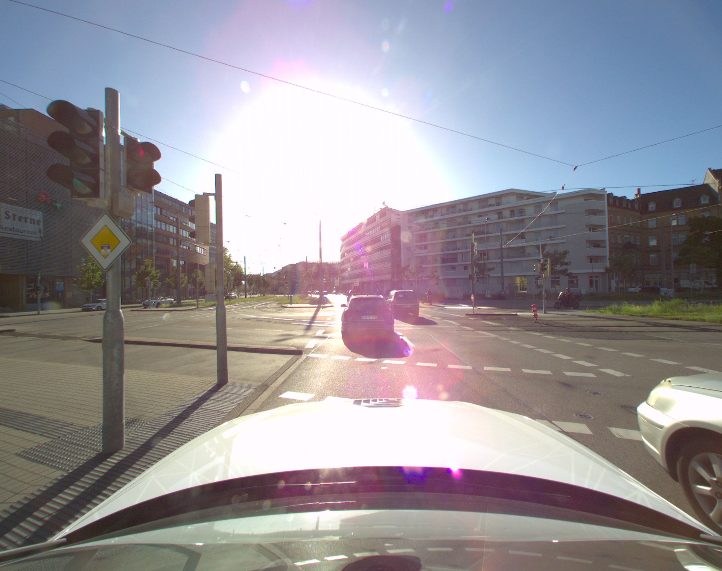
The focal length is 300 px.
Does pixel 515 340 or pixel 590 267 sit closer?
pixel 515 340

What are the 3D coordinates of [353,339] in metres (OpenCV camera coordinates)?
(-0.21, 1.76, 9.78)

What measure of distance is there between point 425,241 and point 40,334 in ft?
217

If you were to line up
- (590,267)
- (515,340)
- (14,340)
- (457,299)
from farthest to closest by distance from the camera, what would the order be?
(590,267)
(457,299)
(14,340)
(515,340)

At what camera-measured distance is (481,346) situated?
26.9ft

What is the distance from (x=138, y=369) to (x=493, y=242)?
6475 cm

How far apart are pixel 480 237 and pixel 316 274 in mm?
36685

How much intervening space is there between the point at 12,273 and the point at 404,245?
66639 millimetres

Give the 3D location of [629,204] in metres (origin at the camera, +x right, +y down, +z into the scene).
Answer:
(52.81, -15.73, 56.11)

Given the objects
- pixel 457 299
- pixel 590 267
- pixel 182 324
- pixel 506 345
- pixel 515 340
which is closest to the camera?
pixel 506 345

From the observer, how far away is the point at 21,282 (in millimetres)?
40149

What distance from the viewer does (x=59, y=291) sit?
44.7 meters

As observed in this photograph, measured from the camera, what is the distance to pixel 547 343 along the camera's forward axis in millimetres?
8399

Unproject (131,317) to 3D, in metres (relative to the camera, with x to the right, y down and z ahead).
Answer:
(-17.67, 2.48, 23.92)

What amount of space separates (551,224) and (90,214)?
79253 millimetres

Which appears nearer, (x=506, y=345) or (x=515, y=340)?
(x=506, y=345)

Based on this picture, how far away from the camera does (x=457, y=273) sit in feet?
220

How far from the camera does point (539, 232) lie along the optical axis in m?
56.6

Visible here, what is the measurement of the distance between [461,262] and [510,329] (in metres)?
57.6

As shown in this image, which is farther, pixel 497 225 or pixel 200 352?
pixel 497 225

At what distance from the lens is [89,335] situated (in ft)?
44.2

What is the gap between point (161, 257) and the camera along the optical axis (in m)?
72.6

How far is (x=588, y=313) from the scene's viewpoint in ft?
56.8
